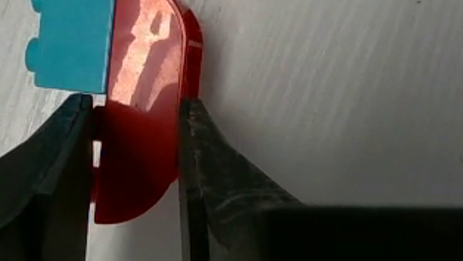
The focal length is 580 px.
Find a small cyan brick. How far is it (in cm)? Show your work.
Location: (74, 46)
Edges: (40, 24), (110, 31)
Apparent size = √((110 - 40)² + (31 - 24)²) = 70 px
Physical size ≈ 1.8 cm
Depth = focal length × physical size / apparent size = 580 × 1.8 / 70 = 14.9 cm
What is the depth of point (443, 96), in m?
0.160
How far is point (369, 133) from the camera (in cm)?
16.3
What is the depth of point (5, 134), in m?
0.179
